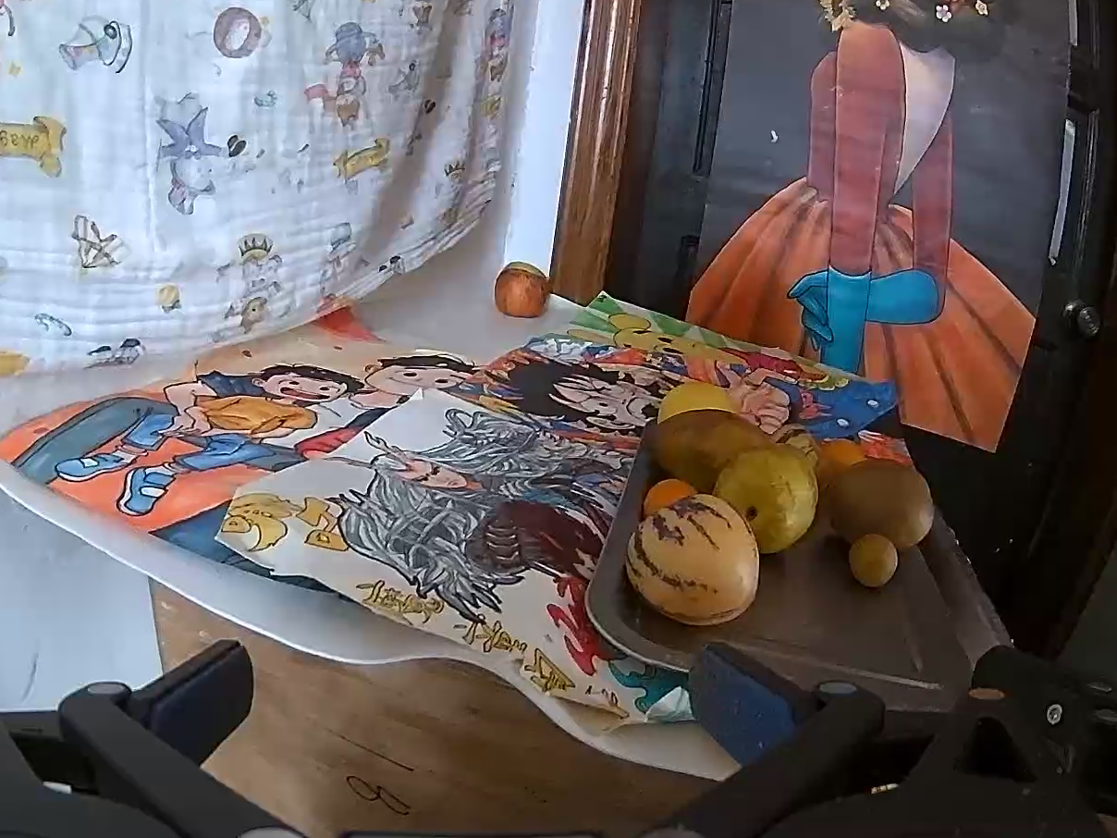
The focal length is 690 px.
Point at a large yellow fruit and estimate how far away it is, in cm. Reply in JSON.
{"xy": [693, 559], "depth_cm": 24.5}
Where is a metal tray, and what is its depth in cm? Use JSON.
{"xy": [816, 625], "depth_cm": 27.0}
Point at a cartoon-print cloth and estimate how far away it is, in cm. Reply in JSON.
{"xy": [113, 100], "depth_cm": 28.9}
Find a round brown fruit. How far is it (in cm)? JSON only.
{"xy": [873, 555], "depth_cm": 29.8}
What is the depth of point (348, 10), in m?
0.414
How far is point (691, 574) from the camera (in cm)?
24.5
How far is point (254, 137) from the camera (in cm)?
38.8
